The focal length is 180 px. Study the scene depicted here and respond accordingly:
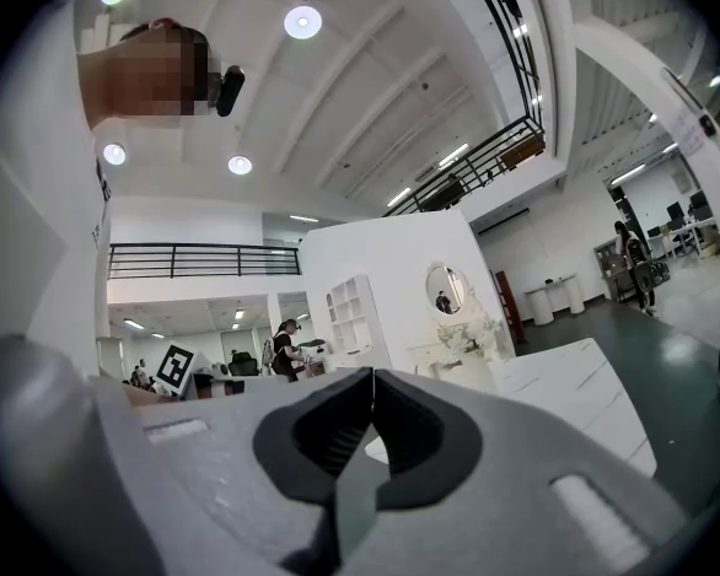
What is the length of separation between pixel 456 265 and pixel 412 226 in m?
0.78

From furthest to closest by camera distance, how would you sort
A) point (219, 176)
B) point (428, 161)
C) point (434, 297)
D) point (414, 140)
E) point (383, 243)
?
point (428, 161)
point (414, 140)
point (219, 176)
point (383, 243)
point (434, 297)

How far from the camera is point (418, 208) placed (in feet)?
12.91

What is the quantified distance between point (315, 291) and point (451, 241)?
3.10m

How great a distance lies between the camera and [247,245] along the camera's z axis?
426.0 centimetres

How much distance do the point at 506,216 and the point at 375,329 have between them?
358.3 centimetres

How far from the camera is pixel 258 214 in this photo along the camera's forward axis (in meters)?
4.63

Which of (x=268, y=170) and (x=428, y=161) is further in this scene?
(x=428, y=161)

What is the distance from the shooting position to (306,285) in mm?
4472

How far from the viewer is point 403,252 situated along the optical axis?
241.1cm

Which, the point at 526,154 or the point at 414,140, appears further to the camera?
the point at 414,140

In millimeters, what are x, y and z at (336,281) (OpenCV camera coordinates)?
(-461, -117, 3564)

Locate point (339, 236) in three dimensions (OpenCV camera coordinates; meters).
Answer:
(-0.388, -0.973, 3.428)

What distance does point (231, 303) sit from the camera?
437.1cm

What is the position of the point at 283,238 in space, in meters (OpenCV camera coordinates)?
(-2.478, -1.559, 5.658)

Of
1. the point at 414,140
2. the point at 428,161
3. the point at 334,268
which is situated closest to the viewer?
the point at 334,268

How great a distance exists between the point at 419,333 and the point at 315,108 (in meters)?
5.43

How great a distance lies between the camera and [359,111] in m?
3.74

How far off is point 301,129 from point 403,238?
4331 millimetres

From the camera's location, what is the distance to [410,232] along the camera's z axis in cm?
231.3

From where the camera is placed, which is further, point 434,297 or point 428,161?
point 428,161

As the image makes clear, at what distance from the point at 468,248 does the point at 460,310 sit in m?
0.69

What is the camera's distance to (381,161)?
17.503 ft
